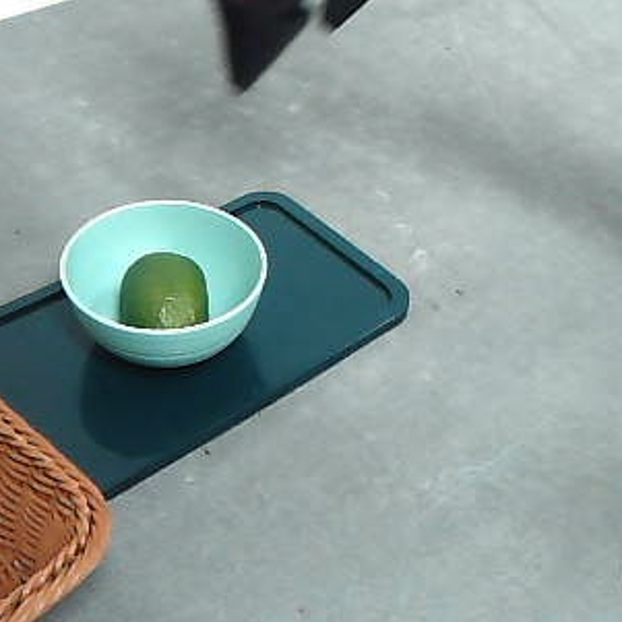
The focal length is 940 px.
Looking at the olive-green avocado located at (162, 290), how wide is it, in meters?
About 0.050 meters

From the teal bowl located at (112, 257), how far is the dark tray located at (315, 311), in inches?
About 5.2 inches

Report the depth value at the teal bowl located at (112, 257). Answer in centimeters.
About 57.8 centimeters

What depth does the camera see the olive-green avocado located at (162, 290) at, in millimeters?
About 552 millimeters

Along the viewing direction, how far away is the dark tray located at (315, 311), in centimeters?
About 60.9 centimeters

